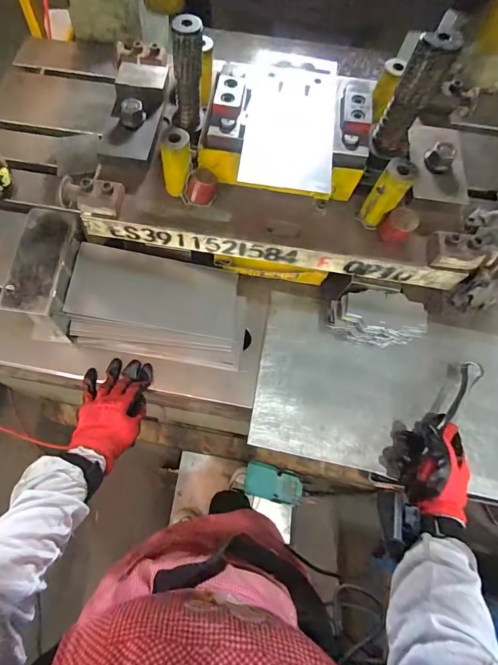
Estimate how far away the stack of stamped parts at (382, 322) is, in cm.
61.0
